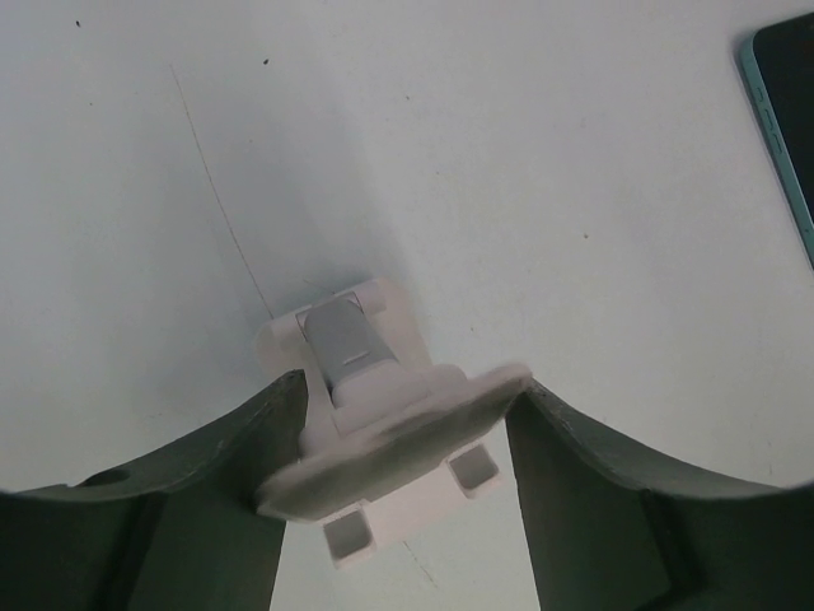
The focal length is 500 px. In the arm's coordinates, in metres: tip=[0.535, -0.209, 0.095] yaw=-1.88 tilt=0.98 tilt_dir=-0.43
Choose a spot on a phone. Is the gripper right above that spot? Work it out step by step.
Phone: pixel (779, 54)
Going straight down, the gripper lands at: (378, 364)
Gap right in the image ≈ 0.215 m
Gap up in the image ≈ 0.164 m
Image right, in the arm's axes = (cos(yaw), sin(yaw)) = (cos(-1.88), sin(-1.88)) = (-0.304, -0.953)
Image up, in the arm's axes = (-sin(yaw), cos(yaw)) = (0.953, -0.304)
Move = gap right × image right + gap up × image up = 0.215 × (-0.304, -0.953) + 0.164 × (0.953, -0.304) = (0.091, -0.255) m
Target = tip + move = (0.535, -0.209) + (0.091, -0.255) = (0.626, -0.464) m
Length of the move = √(0.091² + (-0.255)²) = 0.271 m
Lined up (within 0.02 m)? 0.271 ≥ 0.02, so no
